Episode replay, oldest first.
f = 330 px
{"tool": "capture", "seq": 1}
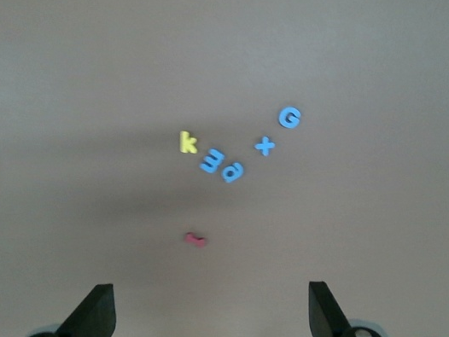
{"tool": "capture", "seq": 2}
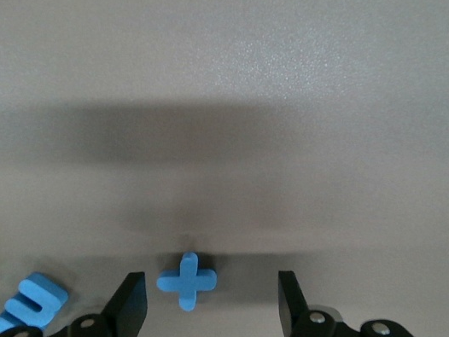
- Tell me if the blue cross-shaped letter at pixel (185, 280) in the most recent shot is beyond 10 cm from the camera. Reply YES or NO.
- YES
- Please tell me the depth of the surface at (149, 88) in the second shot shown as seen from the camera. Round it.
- 15 cm.
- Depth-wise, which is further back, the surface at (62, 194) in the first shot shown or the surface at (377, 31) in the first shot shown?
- Looks like the surface at (62, 194) in the first shot shown.
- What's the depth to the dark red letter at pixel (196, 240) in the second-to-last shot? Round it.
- Somewhere near 55 cm.
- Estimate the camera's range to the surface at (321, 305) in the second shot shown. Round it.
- 17 cm.
